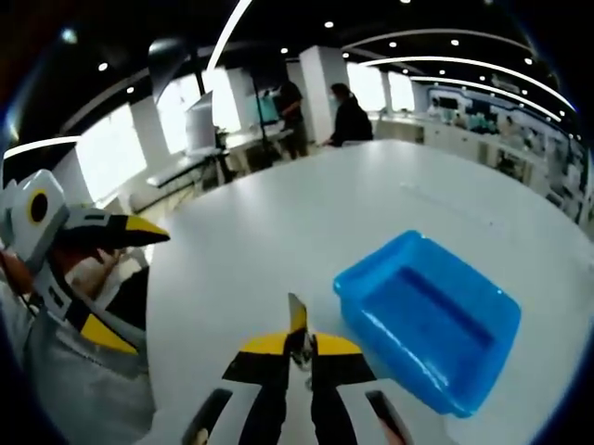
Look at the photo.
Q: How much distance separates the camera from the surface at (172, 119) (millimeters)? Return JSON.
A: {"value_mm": 2759}
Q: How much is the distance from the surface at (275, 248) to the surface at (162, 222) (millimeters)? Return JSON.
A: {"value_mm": 433}
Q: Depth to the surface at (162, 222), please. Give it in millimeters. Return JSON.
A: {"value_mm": 500}
